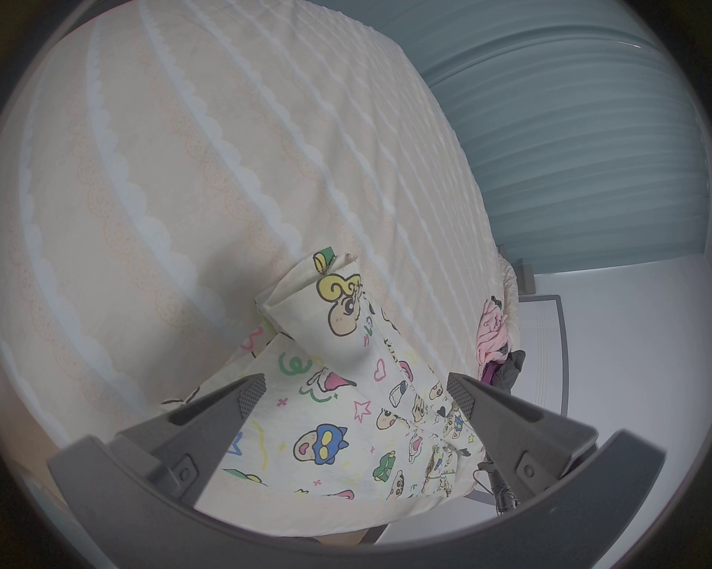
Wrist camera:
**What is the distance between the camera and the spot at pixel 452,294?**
38.7 centimeters

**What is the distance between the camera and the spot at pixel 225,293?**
11.2 centimeters

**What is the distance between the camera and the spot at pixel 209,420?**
4.7 centimeters

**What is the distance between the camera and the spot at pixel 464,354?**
42.3 centimeters

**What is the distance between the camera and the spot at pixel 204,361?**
9.7 centimeters

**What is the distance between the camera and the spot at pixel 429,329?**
29.8 centimeters

